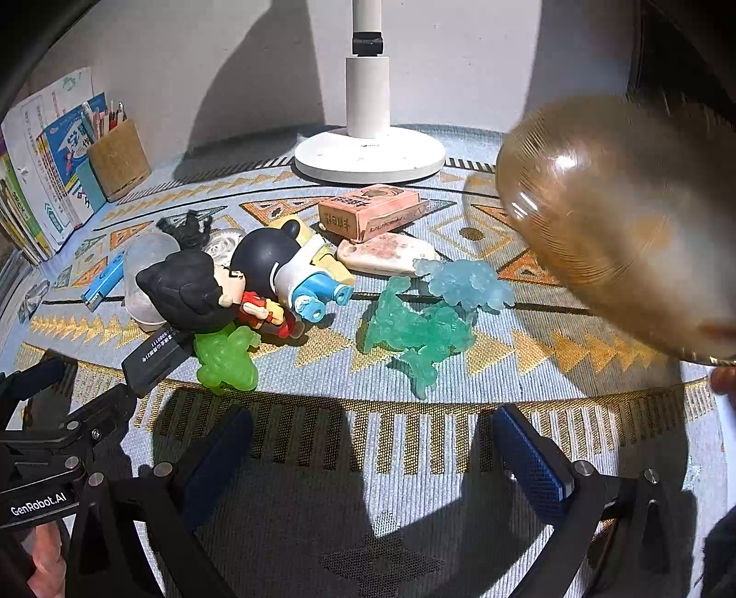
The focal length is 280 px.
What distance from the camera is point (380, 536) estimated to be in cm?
8.4

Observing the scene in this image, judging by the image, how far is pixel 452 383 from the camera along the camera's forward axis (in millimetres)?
120

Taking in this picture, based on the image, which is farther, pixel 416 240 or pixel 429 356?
pixel 416 240

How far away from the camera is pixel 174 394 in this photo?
0.115 meters

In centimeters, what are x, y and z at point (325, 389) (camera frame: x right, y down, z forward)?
(-1.9, 2.7, 11.9)

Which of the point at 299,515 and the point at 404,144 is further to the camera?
the point at 404,144

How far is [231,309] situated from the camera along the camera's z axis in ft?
0.332

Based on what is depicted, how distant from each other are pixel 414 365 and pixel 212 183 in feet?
0.970

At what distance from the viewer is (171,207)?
0.755 ft

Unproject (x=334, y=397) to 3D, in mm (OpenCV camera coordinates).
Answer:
(-16, 30, 117)

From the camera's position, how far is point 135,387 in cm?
10.6

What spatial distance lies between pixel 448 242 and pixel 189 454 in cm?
18.0

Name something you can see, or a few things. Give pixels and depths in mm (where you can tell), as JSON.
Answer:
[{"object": "pink box", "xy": [373, 212], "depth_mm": 152}, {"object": "brown translucent bowl", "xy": [621, 221]}, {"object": "black box", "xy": [154, 357], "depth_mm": 114}]

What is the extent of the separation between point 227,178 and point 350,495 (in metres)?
0.315

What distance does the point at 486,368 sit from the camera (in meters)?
0.124

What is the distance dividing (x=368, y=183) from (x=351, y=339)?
0.493 ft

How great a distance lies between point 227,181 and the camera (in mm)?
250
